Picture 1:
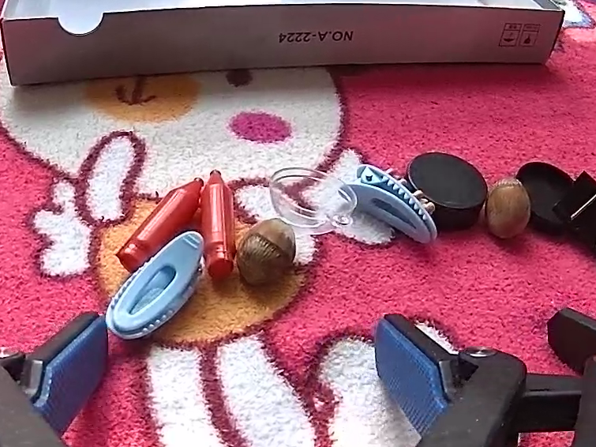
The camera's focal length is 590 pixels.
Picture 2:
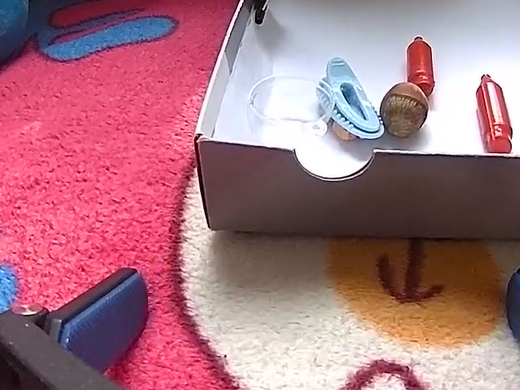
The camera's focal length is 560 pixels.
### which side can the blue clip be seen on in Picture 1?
left

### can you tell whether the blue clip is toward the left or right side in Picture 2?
right

